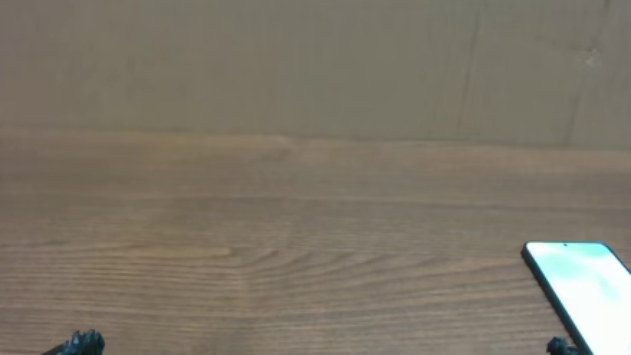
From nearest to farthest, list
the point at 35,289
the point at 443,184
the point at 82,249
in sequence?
the point at 35,289 < the point at 82,249 < the point at 443,184

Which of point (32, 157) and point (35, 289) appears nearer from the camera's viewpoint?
point (35, 289)

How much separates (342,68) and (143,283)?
1.167ft

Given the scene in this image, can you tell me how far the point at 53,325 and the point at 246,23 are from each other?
39.1cm

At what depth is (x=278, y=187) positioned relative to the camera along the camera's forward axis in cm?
50.3

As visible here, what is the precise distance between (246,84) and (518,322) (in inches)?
16.61

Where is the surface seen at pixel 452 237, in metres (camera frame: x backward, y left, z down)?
(-0.422, -0.125, 0.055)

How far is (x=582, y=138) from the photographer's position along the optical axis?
2.011 feet

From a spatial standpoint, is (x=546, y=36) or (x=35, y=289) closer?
(x=35, y=289)

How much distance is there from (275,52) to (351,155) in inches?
6.21

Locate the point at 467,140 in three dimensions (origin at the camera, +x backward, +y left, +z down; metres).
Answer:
(-0.621, -0.203, -0.049)

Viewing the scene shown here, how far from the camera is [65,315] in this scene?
0.330 m

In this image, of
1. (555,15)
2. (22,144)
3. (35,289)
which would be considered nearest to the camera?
(35,289)

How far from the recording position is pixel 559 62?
572mm

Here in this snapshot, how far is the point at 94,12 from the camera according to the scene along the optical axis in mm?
570

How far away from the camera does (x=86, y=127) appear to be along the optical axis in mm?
635

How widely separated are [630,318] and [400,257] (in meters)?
0.173

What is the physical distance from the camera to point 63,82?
0.610m

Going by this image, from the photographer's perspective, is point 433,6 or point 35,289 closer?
point 35,289

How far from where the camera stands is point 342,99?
0.605 metres

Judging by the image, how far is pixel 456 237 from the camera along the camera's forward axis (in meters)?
0.422

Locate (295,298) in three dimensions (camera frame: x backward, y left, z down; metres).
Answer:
(-0.349, 0.015, 0.091)

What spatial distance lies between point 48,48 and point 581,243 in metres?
0.635
